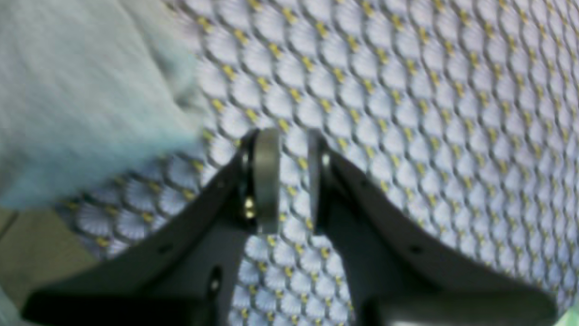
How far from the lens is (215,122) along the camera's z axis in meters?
0.199

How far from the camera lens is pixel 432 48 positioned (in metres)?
0.209

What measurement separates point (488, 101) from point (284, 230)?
22.3 cm

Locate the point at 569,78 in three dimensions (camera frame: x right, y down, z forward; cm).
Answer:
(27.0, -8.1, 23.4)

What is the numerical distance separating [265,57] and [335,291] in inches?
9.19

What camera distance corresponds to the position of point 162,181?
0.669 ft

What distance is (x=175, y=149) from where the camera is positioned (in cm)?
19.9

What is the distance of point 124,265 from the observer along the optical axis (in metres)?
0.053

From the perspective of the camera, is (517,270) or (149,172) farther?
(517,270)

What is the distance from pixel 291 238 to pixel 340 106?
12.6 cm

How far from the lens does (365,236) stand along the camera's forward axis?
68 mm

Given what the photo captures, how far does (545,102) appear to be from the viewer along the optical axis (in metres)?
0.238

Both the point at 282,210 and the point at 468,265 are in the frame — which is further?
the point at 282,210

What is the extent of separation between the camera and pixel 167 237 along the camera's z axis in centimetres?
6.2

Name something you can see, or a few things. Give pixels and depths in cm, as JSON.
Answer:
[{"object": "T-shirt", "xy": [80, 88], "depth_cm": 17.3}]

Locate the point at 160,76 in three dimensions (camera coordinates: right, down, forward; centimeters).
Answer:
(-9.2, -6.2, 18.2)

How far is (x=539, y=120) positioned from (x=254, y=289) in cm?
32.4

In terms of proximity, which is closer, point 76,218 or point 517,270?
point 76,218
